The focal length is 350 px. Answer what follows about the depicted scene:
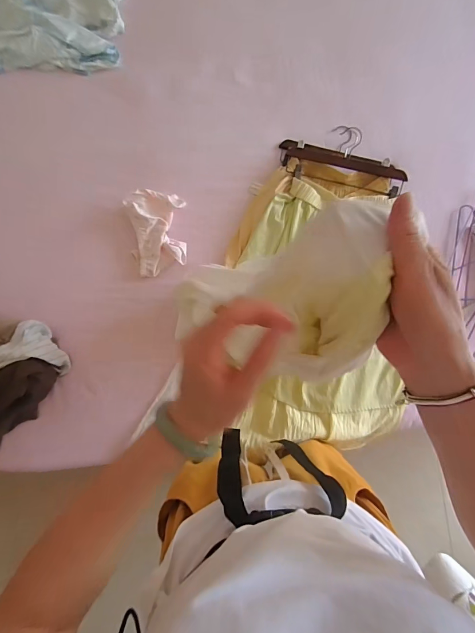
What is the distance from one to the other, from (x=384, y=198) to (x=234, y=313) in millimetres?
813

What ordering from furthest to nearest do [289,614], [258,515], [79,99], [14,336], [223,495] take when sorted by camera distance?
1. [79,99]
2. [14,336]
3. [223,495]
4. [258,515]
5. [289,614]

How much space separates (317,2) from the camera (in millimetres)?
901

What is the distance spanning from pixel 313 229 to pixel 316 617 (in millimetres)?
268

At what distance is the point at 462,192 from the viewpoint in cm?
91.9

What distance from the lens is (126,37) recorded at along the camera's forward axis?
944mm

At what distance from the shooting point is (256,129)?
0.928m

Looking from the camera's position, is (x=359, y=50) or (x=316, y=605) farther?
(x=359, y=50)

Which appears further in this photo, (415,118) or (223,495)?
(415,118)

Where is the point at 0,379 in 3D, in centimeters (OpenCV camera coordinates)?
(-52.7, 13.9, 77.3)

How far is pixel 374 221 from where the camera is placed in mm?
263

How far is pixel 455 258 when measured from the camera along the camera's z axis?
0.905 metres

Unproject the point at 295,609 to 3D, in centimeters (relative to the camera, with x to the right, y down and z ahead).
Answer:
(3.7, 19.2, 22.9)

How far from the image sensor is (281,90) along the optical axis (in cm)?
93.1

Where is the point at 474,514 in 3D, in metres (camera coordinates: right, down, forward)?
(0.192, 0.160, 0.284)

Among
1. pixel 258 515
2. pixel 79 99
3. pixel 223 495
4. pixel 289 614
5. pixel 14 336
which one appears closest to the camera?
pixel 289 614

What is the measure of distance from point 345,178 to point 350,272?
737 mm

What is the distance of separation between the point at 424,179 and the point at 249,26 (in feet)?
2.040

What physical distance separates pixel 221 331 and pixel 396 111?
999mm

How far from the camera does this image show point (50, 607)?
0.262m

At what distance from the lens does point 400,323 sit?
25.2cm

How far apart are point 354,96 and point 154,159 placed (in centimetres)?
56.2
